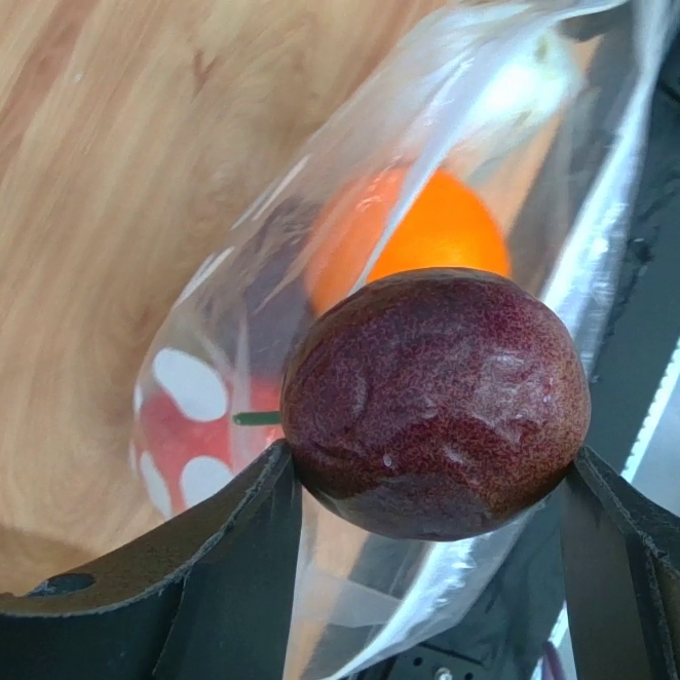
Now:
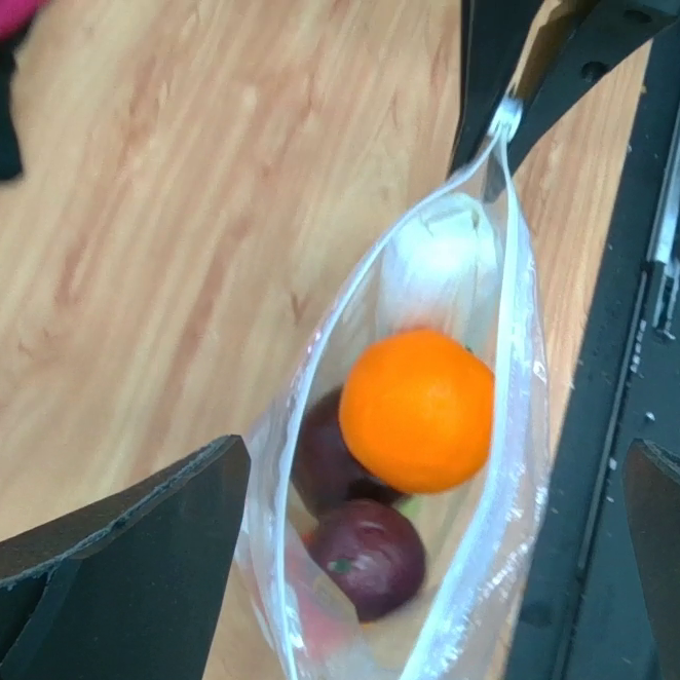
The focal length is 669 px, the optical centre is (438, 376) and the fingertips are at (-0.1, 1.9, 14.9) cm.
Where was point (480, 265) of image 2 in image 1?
[533, 112]
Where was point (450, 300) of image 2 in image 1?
[476, 143]
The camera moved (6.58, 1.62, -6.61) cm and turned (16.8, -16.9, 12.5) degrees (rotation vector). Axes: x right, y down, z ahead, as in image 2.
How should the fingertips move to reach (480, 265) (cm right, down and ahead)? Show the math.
Match in image 1: (533, 112)
Lens distortion: small
Corrected for the turn = (533, 112) rotated by (-16.8, 16.9, -12.5) degrees = (693, 274)
Parallax in x = 693 - 480 = 213 px
Pixels from centre = 693 - 438 = 255 px
Depth = (focal length · move right - pixels from centre · move ahead) / parallax = (669 · 6.58 - 255 · (-6.61)) / 213 = (4402.02 - (-1685.55)) / 213 = 6087.57 / 213 = 28.6 cm
Right of the camera = (x - centre x) · depth / focal length = (480 - 438) · 28.6 / 669 = 1.8 cm
Down from the camera = (y - centre y) · depth / focal length = (265 - 376) · 28.6 / 669 = -4.7 cm
From the fingertips = (right, down, depth) - fingertips = (1.8, -4.7, 28.6) - (-0.1, 1.9, 14.9) = (1.9, -6.6, 13.7) cm
Between the fingers? no
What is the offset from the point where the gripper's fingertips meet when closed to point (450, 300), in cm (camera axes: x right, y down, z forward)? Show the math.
Match in image 1: (476, 143)
Lens distortion: small
Corrected for the turn = (476, 143) rotated by (-16.8, 16.9, -12.5) degrees = (643, 317)
Parallax in x = 643 - 450 = 193 px
Pixels from centre = 643 - 438 = 205 px
Depth = (focal length · move right - pixels from centre · move ahead) / parallax = (669 · 6.58 - 205 · (-6.61)) / 193 = (4402.02 - (-1355.05)) / 193 = 5757.07 / 193 = 29.8 cm
Right of the camera = (x - centre x) · depth / focal length = (450 - 438) · 29.8 / 669 = 0.5 cm
Down from the camera = (y - centre y) · depth / focal length = (300 - 376) · 29.8 / 669 = -3.4 cm
From the fingertips = (right, down, depth) - fingertips = (0.5, -3.4, 29.8) - (-0.1, 1.9, 14.9) = (0.6, -5.3, 14.9) cm
Between the fingers? no
